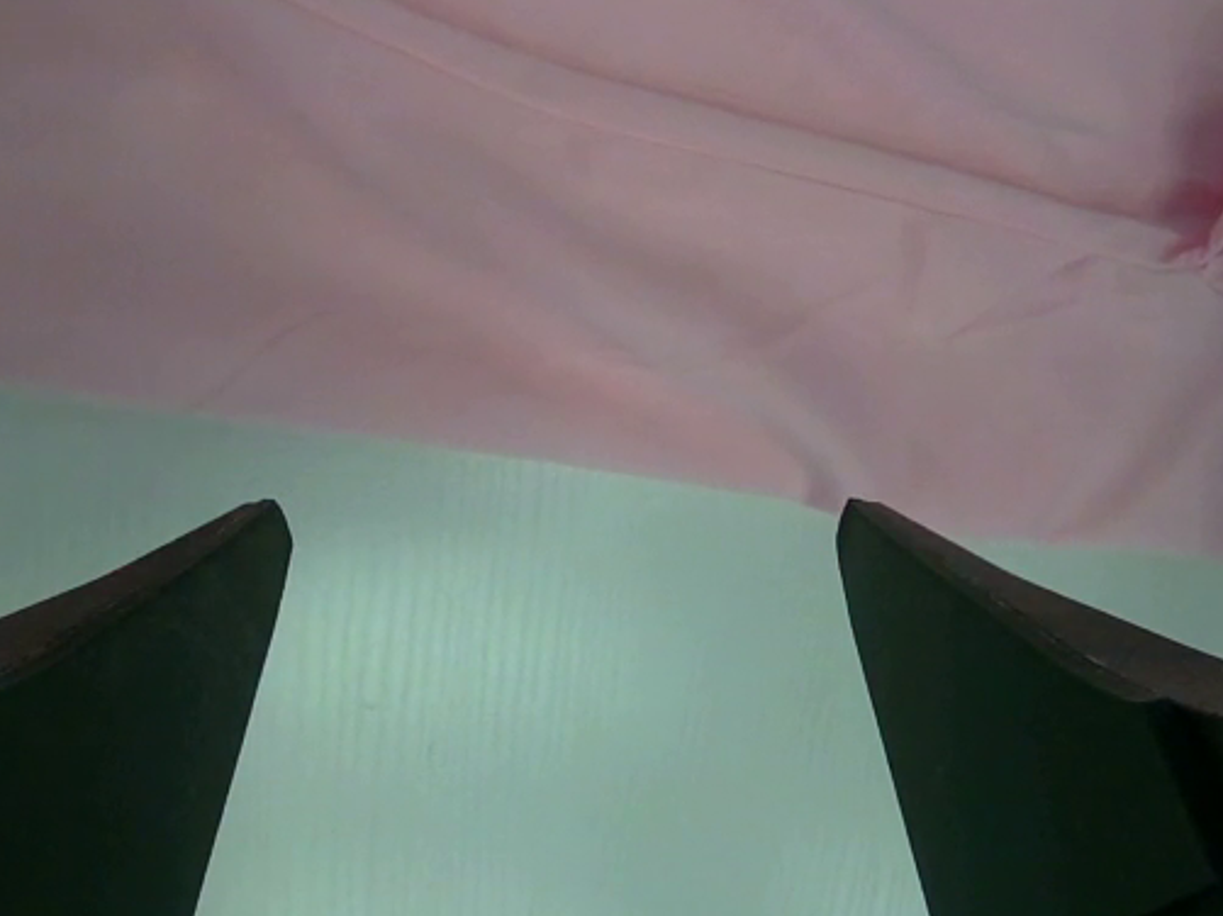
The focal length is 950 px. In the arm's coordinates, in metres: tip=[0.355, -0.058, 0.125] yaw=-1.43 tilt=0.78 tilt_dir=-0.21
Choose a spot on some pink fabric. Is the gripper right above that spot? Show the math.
Pink fabric: at (817, 157)
Going straight down, the gripper lands at: (427, 409)
Error right in the image ≈ 0.114 m
Error up in the image ≈ 0.070 m
Image right, in the arm's axes = (cos(yaw), sin(yaw)) = (cos(-1.43), sin(-1.43)) = (0.140, -0.990)
Image up, in the arm's axes = (-sin(yaw), cos(yaw)) = (0.990, 0.140)
Move = error right × image right + error up × image up = 0.114 × (0.140, -0.990) + 0.070 × (0.990, 0.140) = (0.085, -0.103) m
New position = tip + move = (0.355, -0.058) + (0.085, -0.103) = (0.440, -0.161) m
Distance to move = √(0.085² + (-0.103)²) = 0.134 m
Lined up (within 0.02 m)? 0.134 ≥ 0.02, so no
